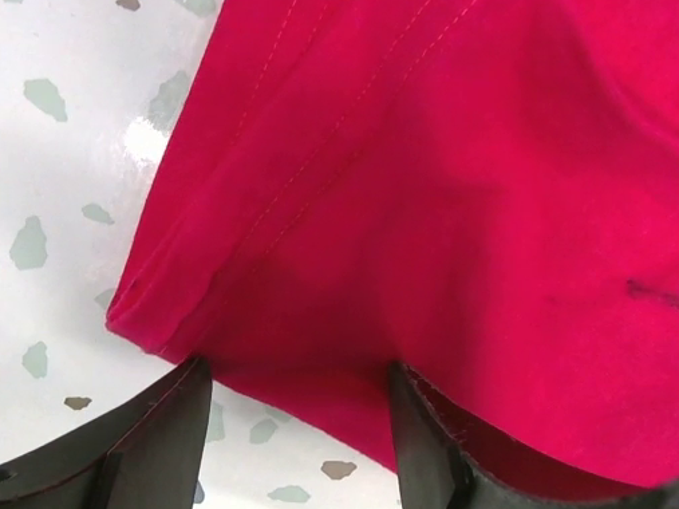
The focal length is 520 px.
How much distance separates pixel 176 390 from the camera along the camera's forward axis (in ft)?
0.368

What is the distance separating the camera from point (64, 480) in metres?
0.065

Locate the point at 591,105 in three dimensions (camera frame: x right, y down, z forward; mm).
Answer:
(57, -34, 121)

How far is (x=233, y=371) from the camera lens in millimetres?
149

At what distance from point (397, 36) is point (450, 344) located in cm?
7.9

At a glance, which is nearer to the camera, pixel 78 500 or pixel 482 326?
pixel 78 500

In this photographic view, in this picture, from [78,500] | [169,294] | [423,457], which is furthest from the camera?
[169,294]

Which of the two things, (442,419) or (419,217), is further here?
(419,217)

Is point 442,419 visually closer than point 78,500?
No

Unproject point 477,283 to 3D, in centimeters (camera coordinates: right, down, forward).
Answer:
(3.6, 0.8, 13.7)

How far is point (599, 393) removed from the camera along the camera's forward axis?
0.146 metres

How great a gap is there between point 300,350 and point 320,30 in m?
0.081

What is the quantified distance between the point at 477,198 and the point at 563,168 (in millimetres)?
21

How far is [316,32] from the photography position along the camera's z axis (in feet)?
0.391

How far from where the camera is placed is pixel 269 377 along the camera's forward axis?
150 mm

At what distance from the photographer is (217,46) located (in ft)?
0.392

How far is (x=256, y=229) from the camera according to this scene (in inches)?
5.30

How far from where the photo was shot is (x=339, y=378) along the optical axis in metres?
0.150

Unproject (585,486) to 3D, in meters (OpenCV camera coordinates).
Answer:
(0.031, 0.029, 0.064)

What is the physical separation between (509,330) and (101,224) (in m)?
0.113

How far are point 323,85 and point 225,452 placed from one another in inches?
4.58

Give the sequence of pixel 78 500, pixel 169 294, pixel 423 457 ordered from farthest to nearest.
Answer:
pixel 169 294 > pixel 423 457 > pixel 78 500

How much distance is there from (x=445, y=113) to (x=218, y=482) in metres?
0.136
